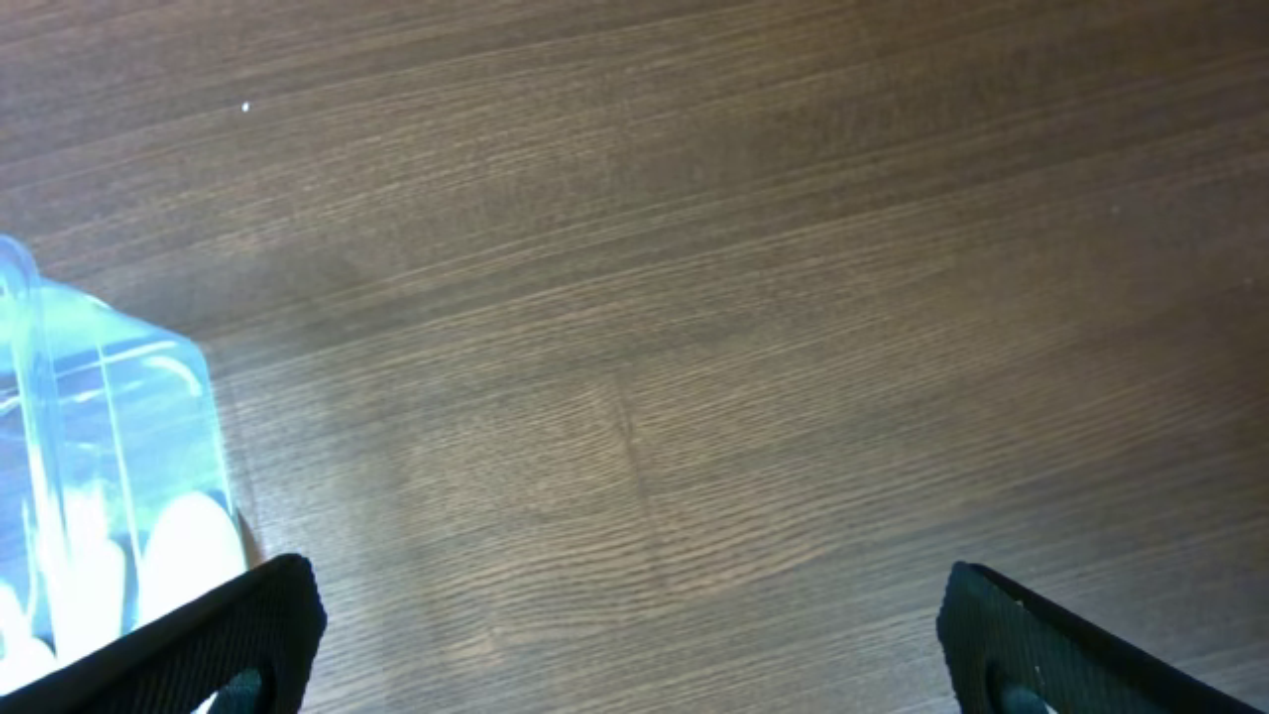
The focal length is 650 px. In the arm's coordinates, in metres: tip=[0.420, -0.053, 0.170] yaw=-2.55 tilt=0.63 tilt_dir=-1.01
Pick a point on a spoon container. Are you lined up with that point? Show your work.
Spoon container: pixel (100, 476)
Going straight down, the gripper lands at: (621, 523)
Error right in the picture ≈ -0.222 m
Error up in the picture ≈ 0.018 m
Picture right, in the arm's axes = (cos(yaw), sin(yaw)) = (cos(-2.55), sin(-2.55)) = (-0.830, -0.558)
Picture up, in the arm's axes = (-sin(yaw), cos(yaw)) = (0.558, -0.830)
Move = error right × picture right + error up × picture up = -0.222 × (-0.830, -0.558) + 0.018 × (0.558, -0.830) = (0.194, 0.109) m
New position = tip + move = (0.420, -0.053) + (0.194, 0.109) = (0.614, 0.056) m
Distance to move = √(0.194² + 0.109²) = 0.223 m
Lined up (within 0.02 m)? 0.223 ≥ 0.02, so no
